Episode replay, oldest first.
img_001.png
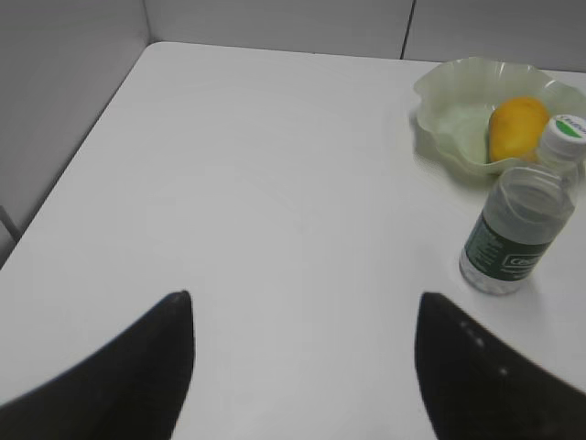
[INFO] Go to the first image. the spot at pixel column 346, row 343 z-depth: 37.4 cm.
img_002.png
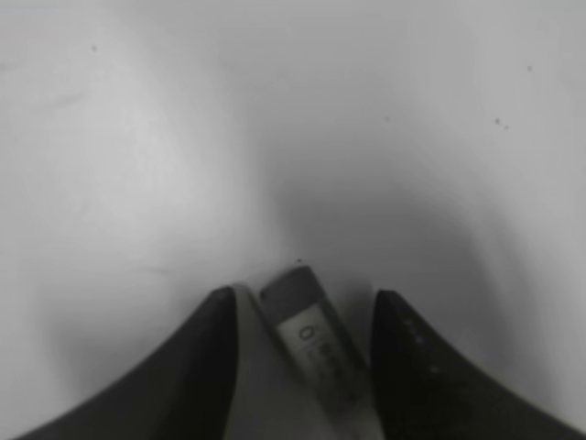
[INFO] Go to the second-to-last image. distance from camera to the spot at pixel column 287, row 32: 67.6 cm.
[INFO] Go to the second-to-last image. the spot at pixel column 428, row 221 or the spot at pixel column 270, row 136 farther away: The spot at pixel column 270, row 136.
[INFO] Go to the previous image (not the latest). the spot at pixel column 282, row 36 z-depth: 68.1 cm.
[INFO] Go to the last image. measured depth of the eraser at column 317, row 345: 11.5 cm.
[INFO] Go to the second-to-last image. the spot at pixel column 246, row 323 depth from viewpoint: 38.3 cm.
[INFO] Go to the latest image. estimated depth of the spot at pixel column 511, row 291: 12.7 cm.
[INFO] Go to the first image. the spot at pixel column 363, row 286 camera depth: 41.1 cm.
